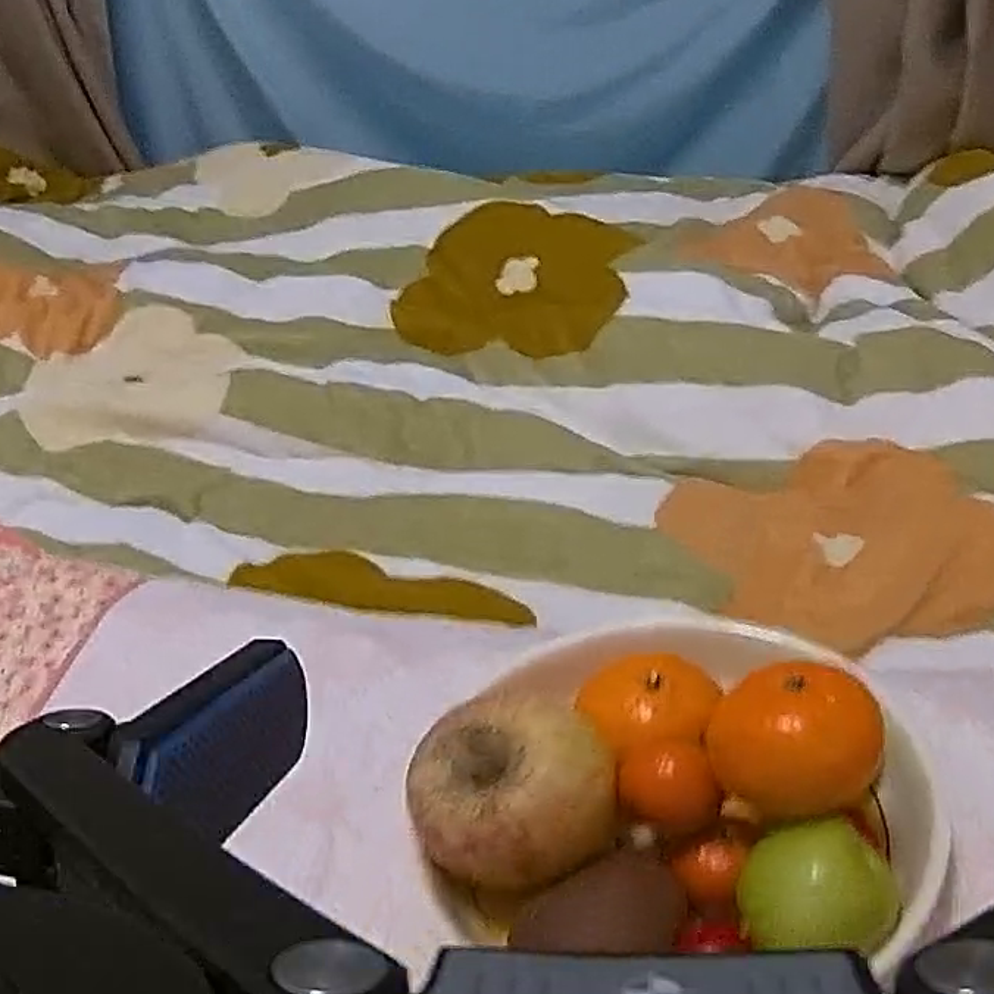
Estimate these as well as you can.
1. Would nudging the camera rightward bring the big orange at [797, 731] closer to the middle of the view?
Yes
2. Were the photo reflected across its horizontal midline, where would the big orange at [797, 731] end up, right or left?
Right
